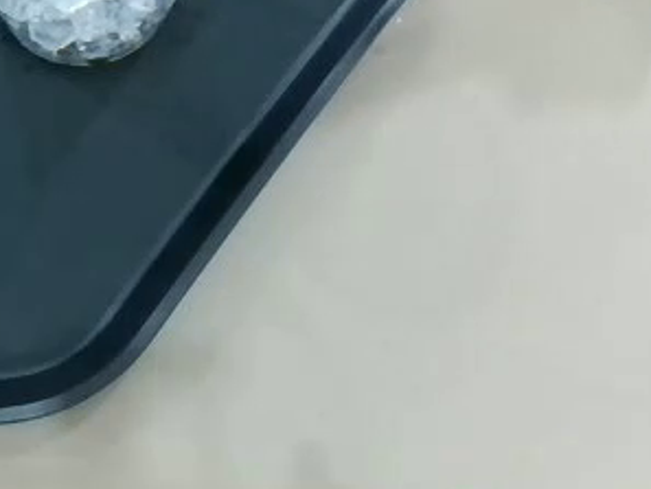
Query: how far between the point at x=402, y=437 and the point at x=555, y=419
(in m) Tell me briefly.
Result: The Euclidean distance from the point at x=402, y=437 to the point at x=555, y=419 measures 0.060 m.
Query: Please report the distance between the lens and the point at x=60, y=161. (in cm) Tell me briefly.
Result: From the lens, the point at x=60, y=161 is about 24.5 cm away.
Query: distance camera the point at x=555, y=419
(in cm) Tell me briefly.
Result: The depth of the point at x=555, y=419 is 27.5 cm.
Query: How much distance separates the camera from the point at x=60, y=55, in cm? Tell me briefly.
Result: The point at x=60, y=55 appears at a camera distance of 24.6 cm.
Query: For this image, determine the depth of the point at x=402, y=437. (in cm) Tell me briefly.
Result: Along the camera's viewing axis, the point at x=402, y=437 is 25.8 cm out.
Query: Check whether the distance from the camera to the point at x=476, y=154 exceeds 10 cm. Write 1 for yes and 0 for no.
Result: 1
